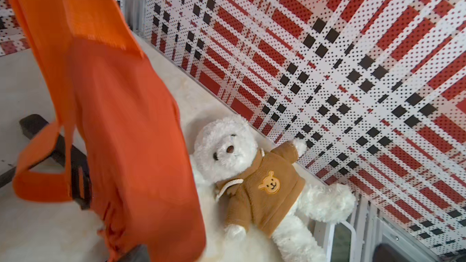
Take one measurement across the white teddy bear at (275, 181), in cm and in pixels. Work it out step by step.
Real span ≈ 20.2 cm
Edges: (241, 238), (302, 140)
Apparent span = √((302 - 241)² + (238 - 140)²) = 115 px
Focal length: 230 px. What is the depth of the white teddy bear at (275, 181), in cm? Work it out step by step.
Depth = focal length · real span / apparent span = 230 · 20.2 / 115 = 40.4 cm
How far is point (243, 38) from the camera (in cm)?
51.8
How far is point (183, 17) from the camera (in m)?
0.563
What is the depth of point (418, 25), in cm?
36.8
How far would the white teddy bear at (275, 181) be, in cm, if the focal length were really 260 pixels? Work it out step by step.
Depth = focal length · real span / apparent span = 260 · 20.2 / 115 = 45.7 cm
